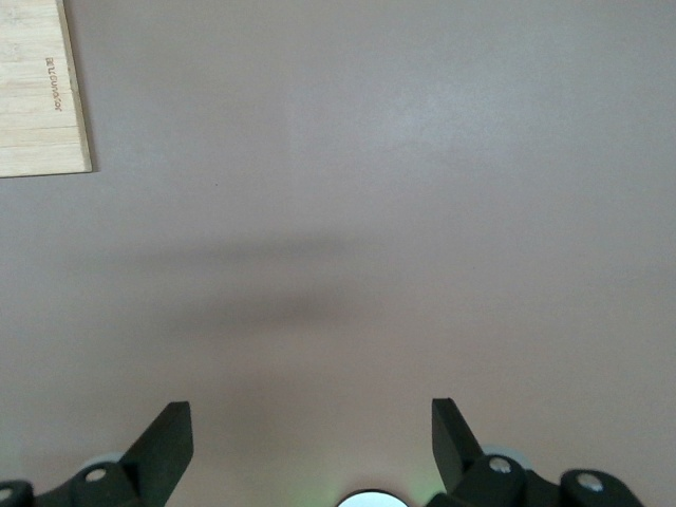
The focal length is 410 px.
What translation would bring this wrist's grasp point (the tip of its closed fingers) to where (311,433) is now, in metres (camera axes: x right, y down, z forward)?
(-0.038, 0.234, 0.506)

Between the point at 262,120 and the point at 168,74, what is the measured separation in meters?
0.146

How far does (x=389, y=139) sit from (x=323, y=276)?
8.58 inches

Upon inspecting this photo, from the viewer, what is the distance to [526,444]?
0.649 metres

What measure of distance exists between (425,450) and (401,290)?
0.899 feet

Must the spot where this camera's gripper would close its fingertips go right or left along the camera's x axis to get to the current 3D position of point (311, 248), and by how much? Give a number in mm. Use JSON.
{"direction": "left", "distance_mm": 33}

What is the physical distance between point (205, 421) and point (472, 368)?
1.455 feet

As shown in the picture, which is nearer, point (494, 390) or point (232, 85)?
point (232, 85)

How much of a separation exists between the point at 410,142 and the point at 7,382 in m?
0.766

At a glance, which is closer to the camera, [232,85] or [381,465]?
[232,85]

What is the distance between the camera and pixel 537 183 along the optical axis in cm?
56.7

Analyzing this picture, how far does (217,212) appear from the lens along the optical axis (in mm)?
604

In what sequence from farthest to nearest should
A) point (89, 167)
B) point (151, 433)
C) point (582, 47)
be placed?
point (89, 167), point (582, 47), point (151, 433)

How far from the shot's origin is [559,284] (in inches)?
23.38

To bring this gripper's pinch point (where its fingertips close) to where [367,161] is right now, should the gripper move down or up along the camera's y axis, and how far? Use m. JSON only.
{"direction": "up", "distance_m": 0.192}

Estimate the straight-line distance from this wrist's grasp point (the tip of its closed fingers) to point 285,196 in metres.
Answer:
0.458

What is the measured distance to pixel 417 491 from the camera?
0.680m

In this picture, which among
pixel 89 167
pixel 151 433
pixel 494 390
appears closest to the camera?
pixel 151 433

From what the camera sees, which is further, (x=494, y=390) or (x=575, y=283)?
(x=494, y=390)

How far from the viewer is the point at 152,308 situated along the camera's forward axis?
0.642 meters

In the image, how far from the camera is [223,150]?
585mm

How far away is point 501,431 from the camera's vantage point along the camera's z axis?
0.647m

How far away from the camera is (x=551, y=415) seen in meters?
0.637

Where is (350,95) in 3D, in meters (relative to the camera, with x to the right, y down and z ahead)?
(0.013, -0.219, 0.558)

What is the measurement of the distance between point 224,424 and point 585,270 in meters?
0.612

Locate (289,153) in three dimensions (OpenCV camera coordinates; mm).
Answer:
(-72, -144, 580)

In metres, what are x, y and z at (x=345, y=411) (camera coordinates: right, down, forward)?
(0.008, 0.252, 0.657)
